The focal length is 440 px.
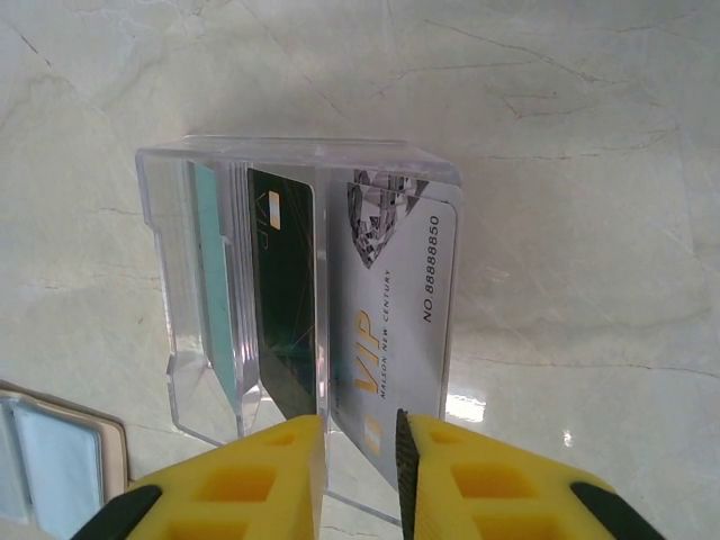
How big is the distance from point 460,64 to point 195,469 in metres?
0.136

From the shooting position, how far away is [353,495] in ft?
0.695

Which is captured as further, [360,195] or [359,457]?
[359,457]

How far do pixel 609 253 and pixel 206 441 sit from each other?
0.202 m

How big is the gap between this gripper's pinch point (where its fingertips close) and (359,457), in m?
0.122

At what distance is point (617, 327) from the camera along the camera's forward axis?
15.2cm

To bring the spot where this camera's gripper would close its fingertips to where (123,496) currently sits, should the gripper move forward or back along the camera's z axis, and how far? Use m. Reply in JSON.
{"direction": "back", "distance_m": 0.032}

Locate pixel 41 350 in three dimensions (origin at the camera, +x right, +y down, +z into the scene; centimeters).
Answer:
(-17.8, 4.5, 24.9)

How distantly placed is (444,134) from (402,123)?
15 millimetres

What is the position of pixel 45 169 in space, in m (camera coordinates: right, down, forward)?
(-0.146, -0.048, 0.207)

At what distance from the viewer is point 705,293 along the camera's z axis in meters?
0.141

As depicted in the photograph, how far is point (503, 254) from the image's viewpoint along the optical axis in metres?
0.156

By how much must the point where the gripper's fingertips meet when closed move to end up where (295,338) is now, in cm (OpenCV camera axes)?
(-1.9, -1.6, 3.6)

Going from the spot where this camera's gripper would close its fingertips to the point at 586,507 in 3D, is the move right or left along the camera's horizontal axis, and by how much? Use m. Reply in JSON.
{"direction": "right", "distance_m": 0.028}

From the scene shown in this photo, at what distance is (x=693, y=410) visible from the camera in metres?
0.153

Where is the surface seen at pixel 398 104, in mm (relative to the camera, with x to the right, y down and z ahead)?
(15, -58, 151)

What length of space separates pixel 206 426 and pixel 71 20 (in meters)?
0.193

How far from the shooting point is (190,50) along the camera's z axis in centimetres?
16.8

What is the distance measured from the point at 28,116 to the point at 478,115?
0.199 meters

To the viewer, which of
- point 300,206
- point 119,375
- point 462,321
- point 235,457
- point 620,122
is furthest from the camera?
point 119,375

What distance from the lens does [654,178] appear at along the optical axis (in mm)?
136

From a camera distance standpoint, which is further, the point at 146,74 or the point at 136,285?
the point at 136,285

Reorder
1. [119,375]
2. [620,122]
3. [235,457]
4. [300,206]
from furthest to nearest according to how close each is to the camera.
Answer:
[119,375] → [620,122] → [300,206] → [235,457]

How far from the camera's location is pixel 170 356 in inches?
8.62

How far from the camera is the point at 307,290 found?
0.392 ft

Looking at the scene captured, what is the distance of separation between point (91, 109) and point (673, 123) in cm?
21.8

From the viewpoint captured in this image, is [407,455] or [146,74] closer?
[407,455]
